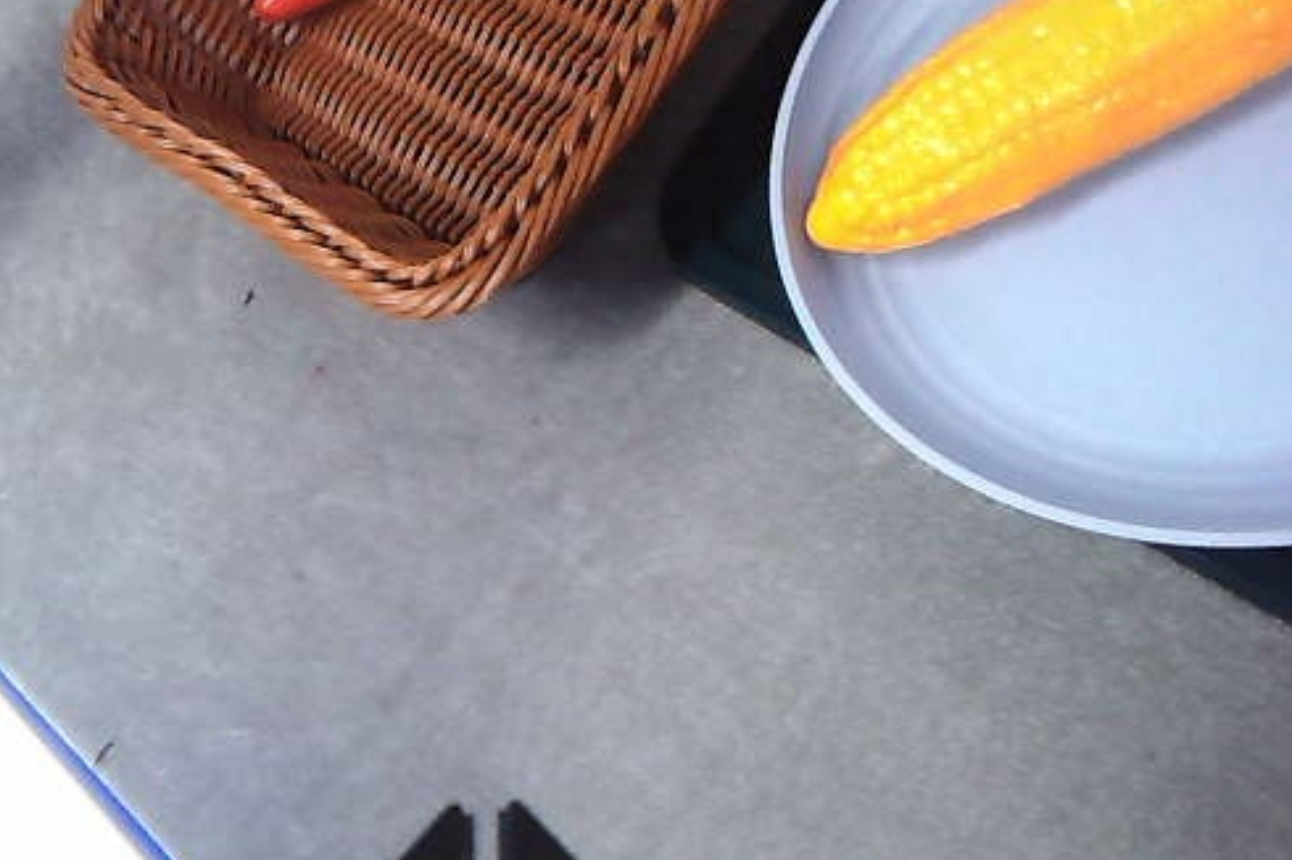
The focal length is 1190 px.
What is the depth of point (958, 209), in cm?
28.3
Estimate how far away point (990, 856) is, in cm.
27.3
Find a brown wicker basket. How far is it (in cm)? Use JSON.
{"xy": [415, 133], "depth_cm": 39.5}
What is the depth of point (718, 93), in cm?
35.2
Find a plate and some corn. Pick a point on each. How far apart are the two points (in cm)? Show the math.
Plate: pixel (1087, 357), depth ≈ 28.6 cm
Corn: pixel (1172, 17), depth ≈ 25.8 cm
Offset in the image plane ≈ 6.9 cm
Depth offset = 28.6 - 25.8 = 2.8 cm
Distance = sqrt(offset in the image plane^2 + depth offset^2) = sqrt(6.9^2 + 2.8^2) = 7.4 cm
